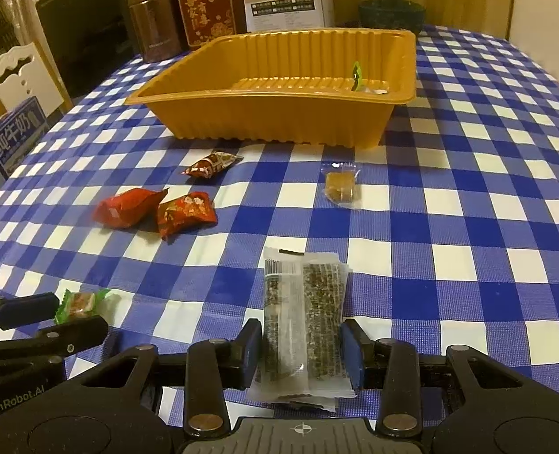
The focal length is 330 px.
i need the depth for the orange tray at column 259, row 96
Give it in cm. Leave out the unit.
24.5

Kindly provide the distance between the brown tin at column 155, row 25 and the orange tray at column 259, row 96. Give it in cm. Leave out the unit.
48.1

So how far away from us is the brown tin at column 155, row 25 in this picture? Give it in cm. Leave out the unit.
53.8

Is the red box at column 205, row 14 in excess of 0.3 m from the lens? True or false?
True.

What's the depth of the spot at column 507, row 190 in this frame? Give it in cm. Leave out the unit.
22.2

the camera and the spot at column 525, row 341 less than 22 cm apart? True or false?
True.

